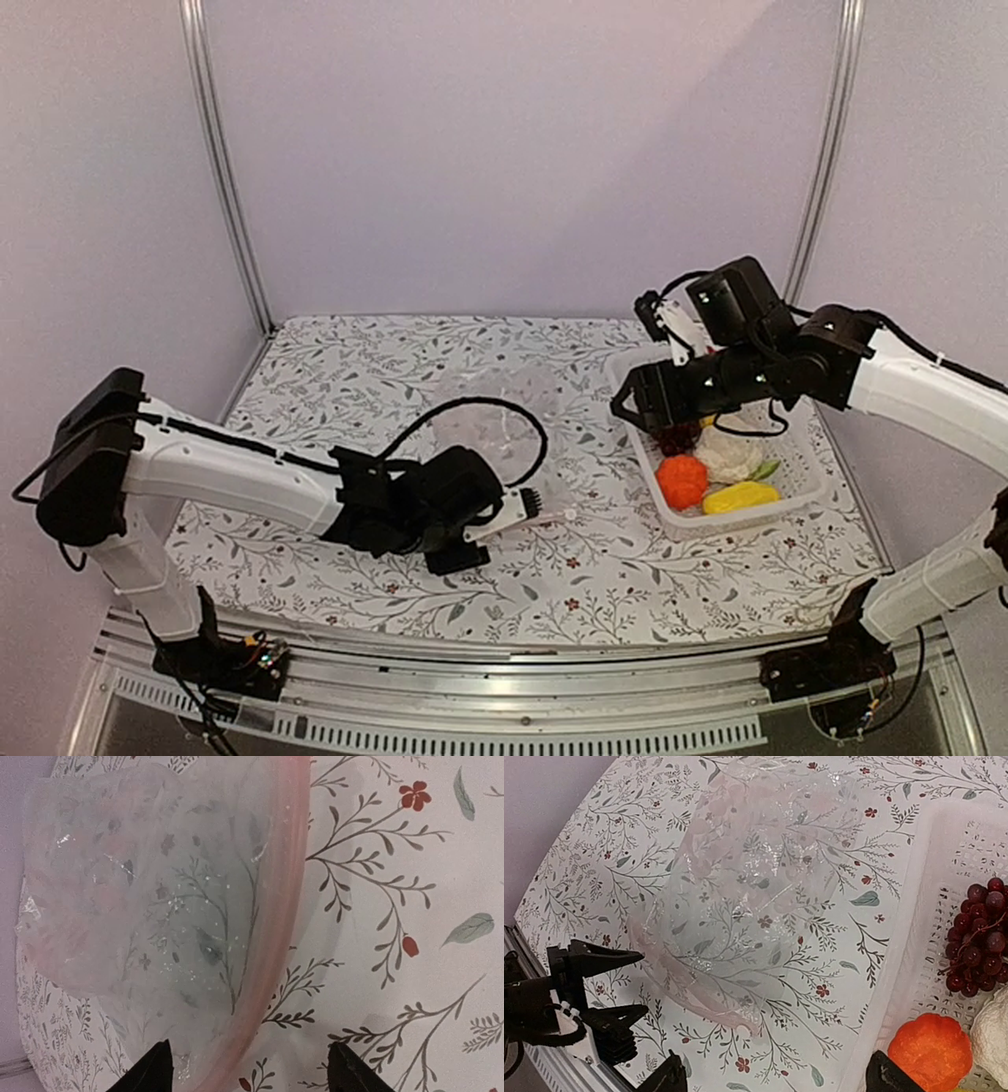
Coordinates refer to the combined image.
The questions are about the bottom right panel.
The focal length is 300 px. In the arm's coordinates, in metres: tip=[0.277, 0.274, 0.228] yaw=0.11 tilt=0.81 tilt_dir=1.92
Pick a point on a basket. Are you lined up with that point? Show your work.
Basket: pixel (918, 867)
Spot straight below the gripper: (825, 1033)
Error right in the image: about 0.095 m
Error up in the image: about 0.127 m
Image right, in the arm's axes = (cos(yaw), sin(yaw)) = (cos(0.11), sin(0.11)) = (0.994, 0.110)
Image up, in the arm's axes = (-sin(yaw), cos(yaw)) = (-0.110, 0.994)
Move = error right * image right + error up * image up = 0.095 * (0.994, 0.110) + 0.127 * (-0.110, 0.994) = (0.080, 0.137) m
Target = tip + move = (0.277, 0.274) + (0.080, 0.137) = (0.357, 0.411) m
Distance to move = sqrt(0.080^2 + 0.137^2) = 0.159 m
Lined up (within 0.02 m)? 0.159 >= 0.02, so no
